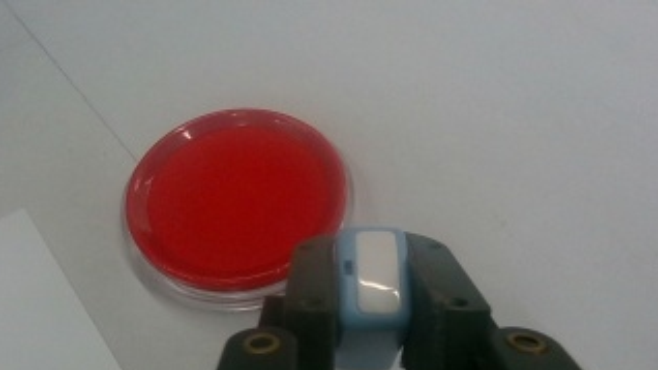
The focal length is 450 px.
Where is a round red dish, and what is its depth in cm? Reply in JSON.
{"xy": [236, 191], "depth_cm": 15.7}
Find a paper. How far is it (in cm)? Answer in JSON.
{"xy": [3, 360], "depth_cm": 14.0}
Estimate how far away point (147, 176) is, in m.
0.158
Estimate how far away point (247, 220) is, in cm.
15.1
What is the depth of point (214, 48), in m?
0.216
